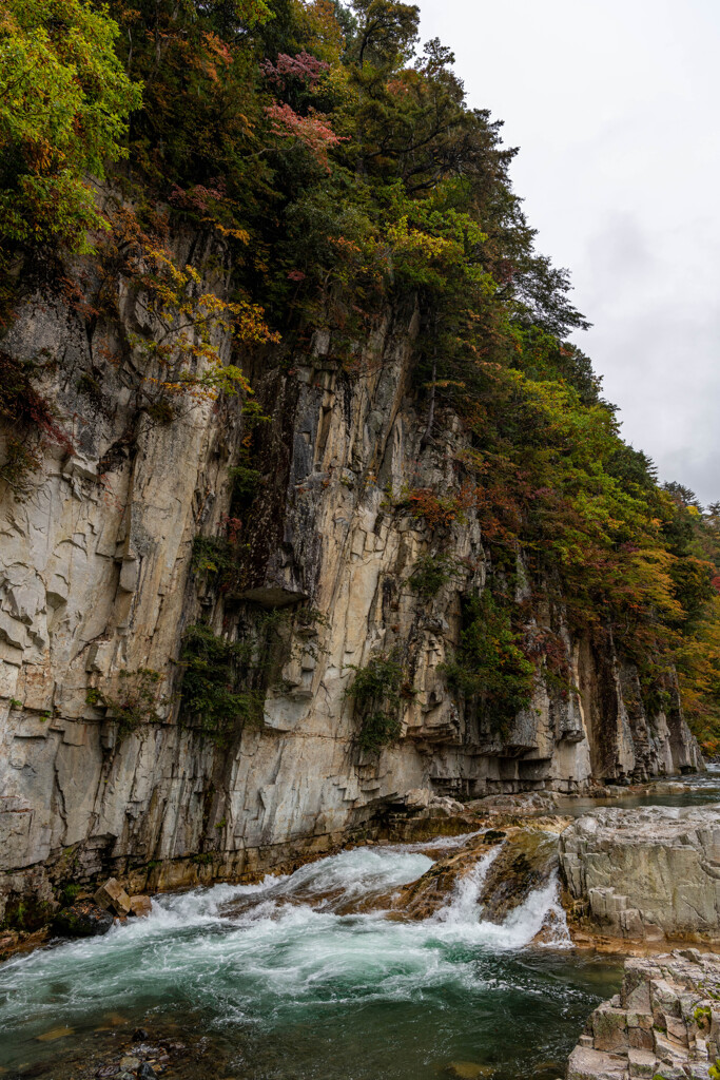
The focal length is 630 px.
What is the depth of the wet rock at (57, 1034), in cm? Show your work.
Opposite edges: (36, 1039), (72, 1028)
Real size ≈ 38.4 cm
Size in pixels = √((72 − 36)² + (1039 − 1028)²) = 38 px
Distance from the camera = focal length × real size / size in pixels = 630 × 38.4 / 38 = 636.6 cm
